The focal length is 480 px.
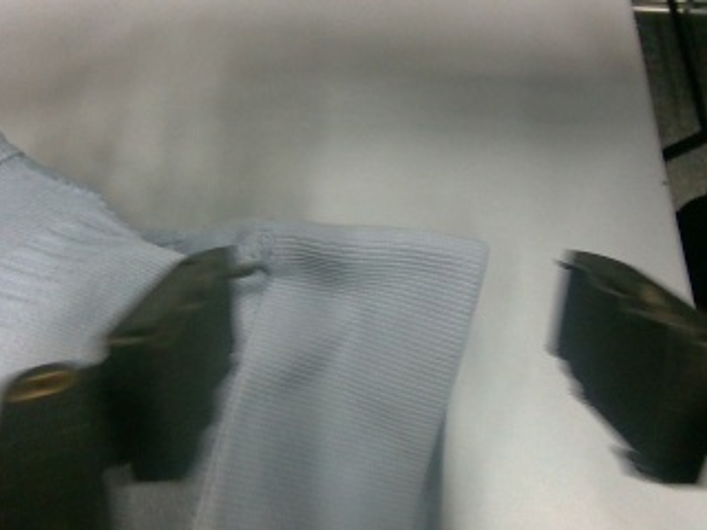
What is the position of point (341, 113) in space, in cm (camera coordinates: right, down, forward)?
(-0.5, -6.3, 20.1)

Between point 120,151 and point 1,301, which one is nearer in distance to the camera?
point 1,301

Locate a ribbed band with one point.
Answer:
[350, 365]

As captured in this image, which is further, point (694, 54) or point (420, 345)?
point (694, 54)

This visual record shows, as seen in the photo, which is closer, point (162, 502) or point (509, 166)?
point (162, 502)

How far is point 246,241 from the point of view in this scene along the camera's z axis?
180 mm

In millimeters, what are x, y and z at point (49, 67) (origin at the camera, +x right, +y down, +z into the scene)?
(-140, -91, 219)

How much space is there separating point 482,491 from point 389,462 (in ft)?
0.10

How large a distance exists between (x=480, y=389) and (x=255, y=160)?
123 mm

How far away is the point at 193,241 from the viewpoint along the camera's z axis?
0.602 ft

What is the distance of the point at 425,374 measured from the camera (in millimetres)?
161

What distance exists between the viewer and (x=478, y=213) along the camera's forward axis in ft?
0.60

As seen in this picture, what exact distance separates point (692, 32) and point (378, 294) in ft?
3.47

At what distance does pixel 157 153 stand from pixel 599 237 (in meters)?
0.18

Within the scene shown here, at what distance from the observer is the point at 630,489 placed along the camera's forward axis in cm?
14.7

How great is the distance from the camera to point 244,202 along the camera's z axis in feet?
0.62

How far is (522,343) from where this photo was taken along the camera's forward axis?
0.538ft

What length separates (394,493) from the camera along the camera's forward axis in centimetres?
14.9
